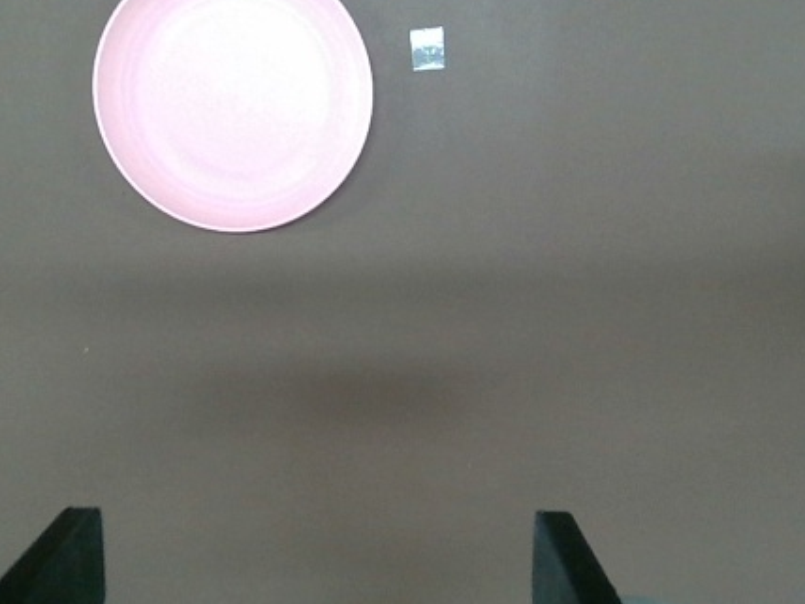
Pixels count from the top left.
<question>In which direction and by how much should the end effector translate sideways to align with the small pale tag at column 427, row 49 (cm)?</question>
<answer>Best guess: 5.5cm right.</answer>
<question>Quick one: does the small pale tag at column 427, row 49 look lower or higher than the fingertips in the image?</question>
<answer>The small pale tag at column 427, row 49 is higher in the image.</answer>
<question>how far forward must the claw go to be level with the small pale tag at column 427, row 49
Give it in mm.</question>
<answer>Around 395mm to go.</answer>
